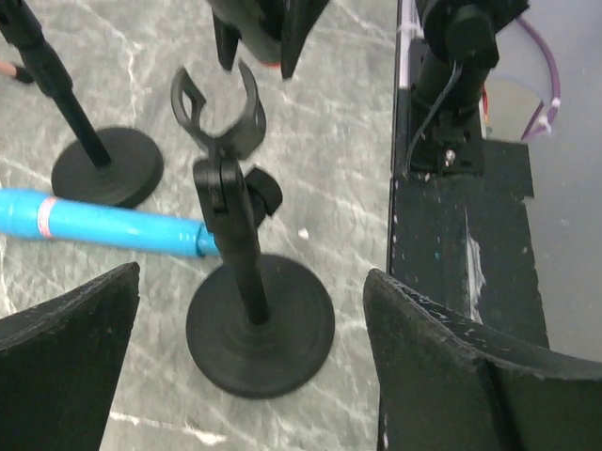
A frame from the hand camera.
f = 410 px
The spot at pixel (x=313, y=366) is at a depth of 29.4 cm.
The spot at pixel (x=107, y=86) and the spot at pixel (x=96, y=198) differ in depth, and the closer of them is the spot at pixel (x=96, y=198).
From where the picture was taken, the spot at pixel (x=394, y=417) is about 11.5 cm away.
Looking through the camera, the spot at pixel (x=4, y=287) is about 33.2 cm away.
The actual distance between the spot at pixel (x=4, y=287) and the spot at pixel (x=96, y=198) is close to 10.9 cm.
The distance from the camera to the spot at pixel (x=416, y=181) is 39.3 cm.
